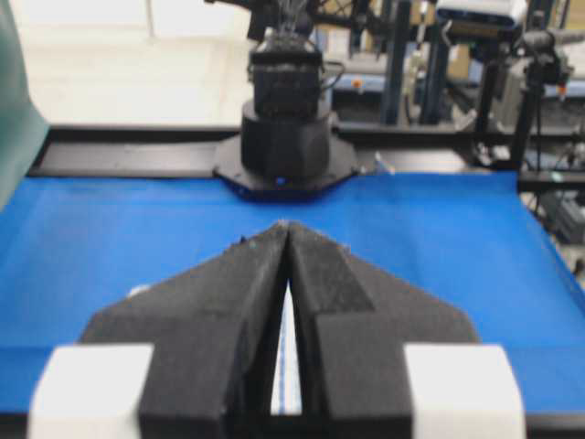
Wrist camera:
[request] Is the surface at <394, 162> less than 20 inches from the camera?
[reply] No
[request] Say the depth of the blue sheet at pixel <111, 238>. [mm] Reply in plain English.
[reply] The blue sheet at pixel <111, 238> appears at a camera distance of 712 millimeters.
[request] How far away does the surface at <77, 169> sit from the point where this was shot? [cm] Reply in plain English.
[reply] The camera is separated from the surface at <77, 169> by 85.8 centimeters.
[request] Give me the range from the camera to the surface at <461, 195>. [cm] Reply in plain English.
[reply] Seen from the camera, the surface at <461, 195> lies at a depth of 81.5 centimeters.
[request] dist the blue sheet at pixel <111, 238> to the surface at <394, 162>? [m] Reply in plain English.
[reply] The estimated distance from the surface at <394, 162> to the blue sheet at pixel <111, 238> is 0.451 meters.
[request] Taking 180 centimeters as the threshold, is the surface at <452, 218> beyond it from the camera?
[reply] No
